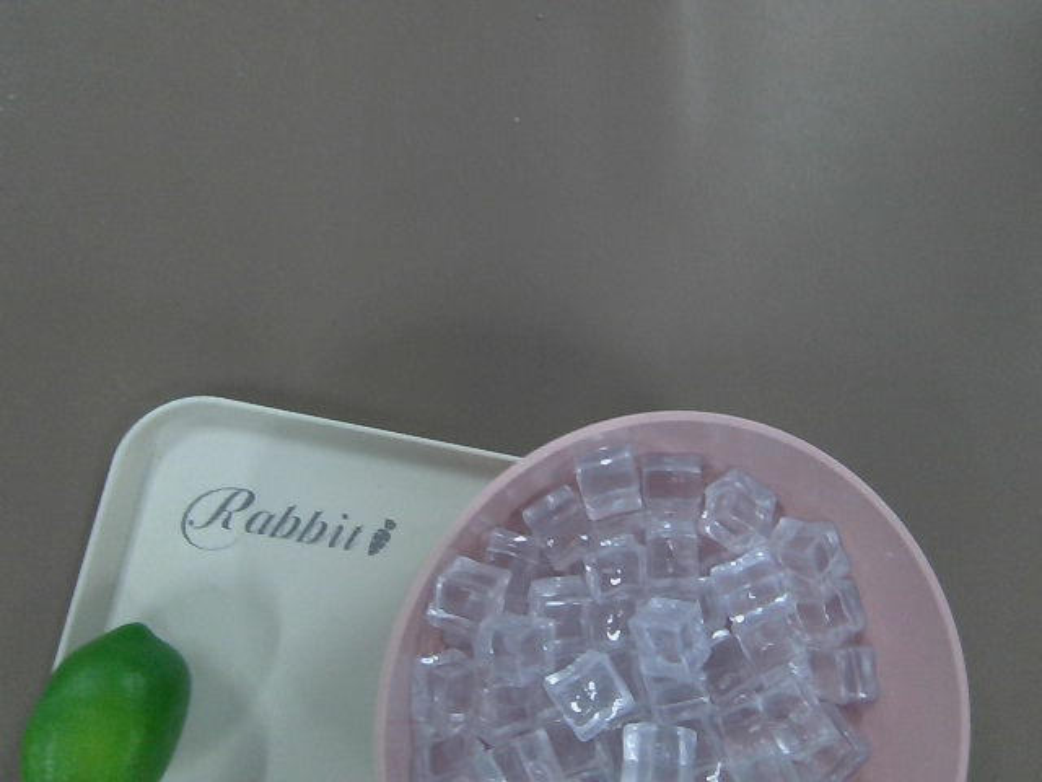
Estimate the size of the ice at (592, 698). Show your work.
Actual span ≈ 2.7 cm
Edges: (571, 664), (610, 727)
Span in the image = √((610 - 571)² + (727 - 664)²) = 74 px
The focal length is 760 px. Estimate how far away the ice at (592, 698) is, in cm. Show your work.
Depth = focal length · actual span / span in the image = 760 · 2.7 / 74 = 27.7 cm
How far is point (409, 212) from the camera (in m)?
0.354
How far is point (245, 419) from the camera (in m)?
0.326
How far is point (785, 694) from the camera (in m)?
0.287
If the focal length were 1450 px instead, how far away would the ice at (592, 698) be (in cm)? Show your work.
Depth = focal length · actual span / span in the image = 1450 · 2.7 / 74 = 52.9 cm
